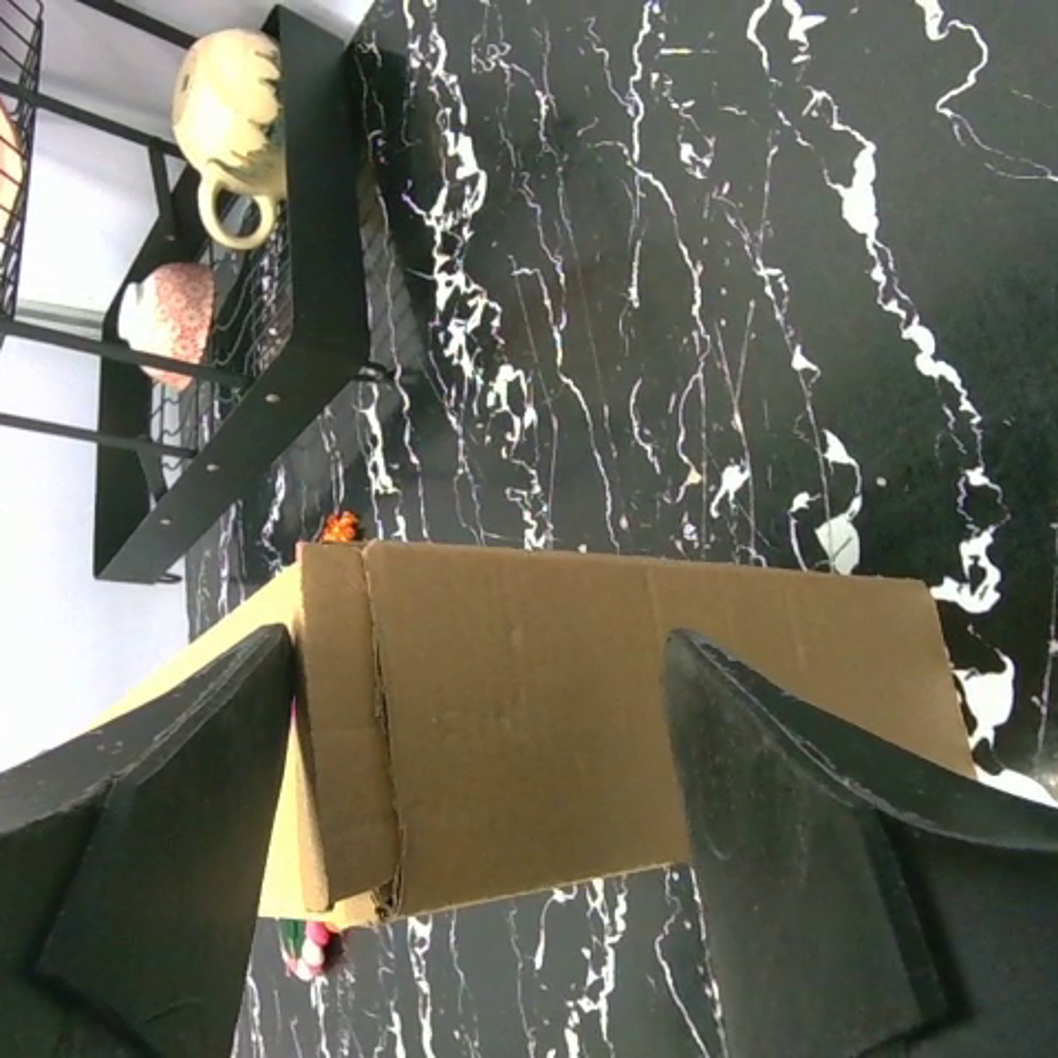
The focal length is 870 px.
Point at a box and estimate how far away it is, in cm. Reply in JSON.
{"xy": [483, 754], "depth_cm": 14.7}
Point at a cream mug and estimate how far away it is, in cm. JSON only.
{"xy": [228, 126], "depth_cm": 54.9}
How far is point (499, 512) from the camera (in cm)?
42.1
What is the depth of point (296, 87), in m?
0.55
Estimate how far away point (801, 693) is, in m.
0.20
